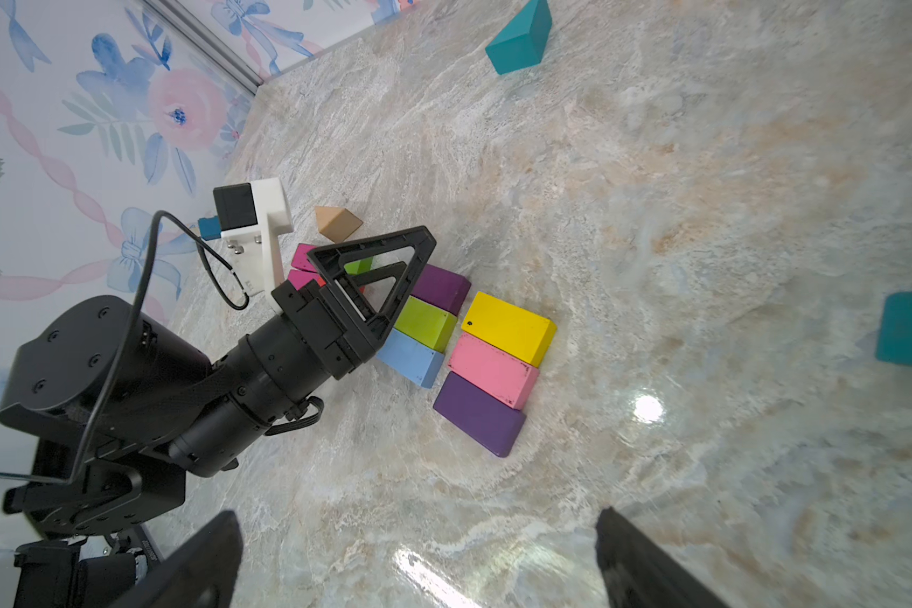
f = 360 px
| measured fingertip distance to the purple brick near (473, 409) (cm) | 16 |
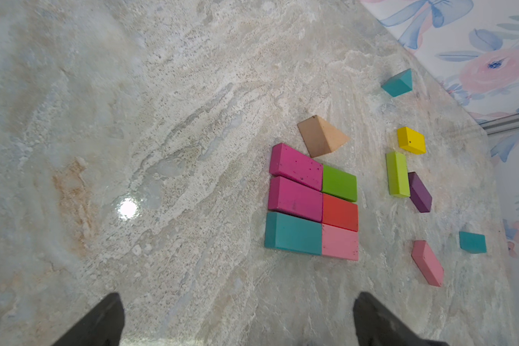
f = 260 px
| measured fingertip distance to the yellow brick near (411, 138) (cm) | 43 |
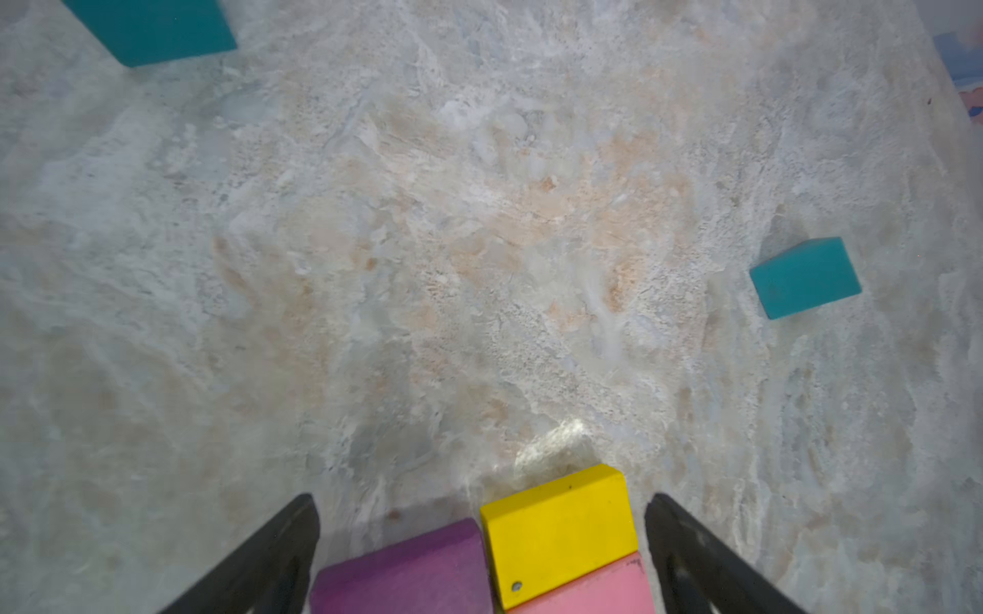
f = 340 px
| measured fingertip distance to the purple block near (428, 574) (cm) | 5 |
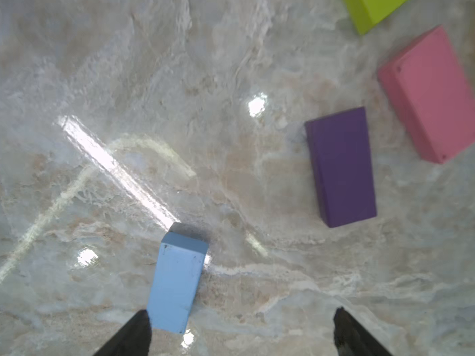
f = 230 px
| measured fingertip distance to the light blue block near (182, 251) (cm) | 6 |
